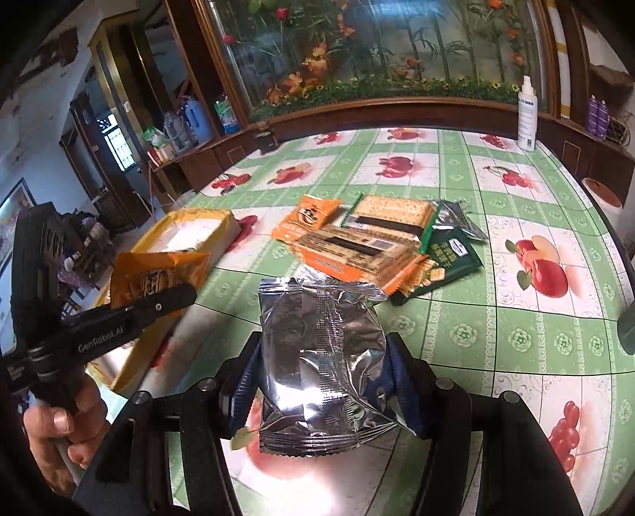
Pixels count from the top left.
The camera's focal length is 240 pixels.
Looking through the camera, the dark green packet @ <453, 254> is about 19.5 cm away.
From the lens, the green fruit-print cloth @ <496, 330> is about 15.6 cm away.
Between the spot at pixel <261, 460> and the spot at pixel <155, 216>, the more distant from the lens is the spot at pixel <155, 216>.
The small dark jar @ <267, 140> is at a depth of 59.4 cm.
